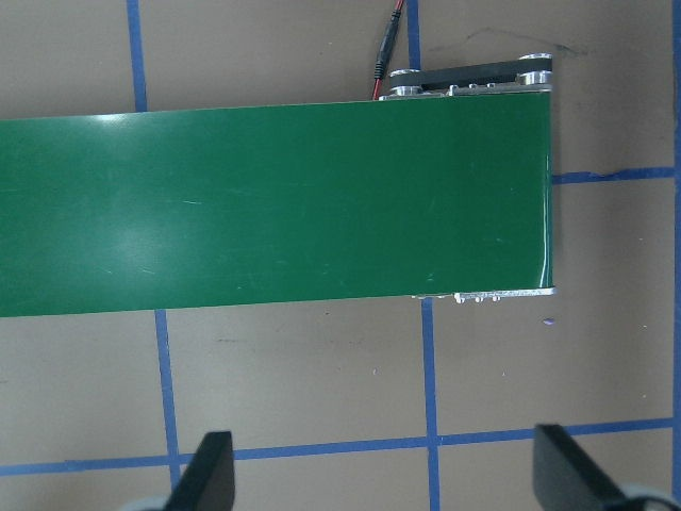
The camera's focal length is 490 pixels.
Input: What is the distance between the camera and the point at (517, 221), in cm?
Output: Somewhere near 38 centimetres.
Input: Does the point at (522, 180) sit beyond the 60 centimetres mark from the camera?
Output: No.
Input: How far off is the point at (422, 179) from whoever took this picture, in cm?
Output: It's roughly 38 centimetres from the lens.
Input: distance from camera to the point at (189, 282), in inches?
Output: Estimated at 15 inches.
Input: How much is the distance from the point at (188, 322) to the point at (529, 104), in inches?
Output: Looks like 14 inches.
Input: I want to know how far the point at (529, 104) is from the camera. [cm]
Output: The point at (529, 104) sits about 37 centimetres away.
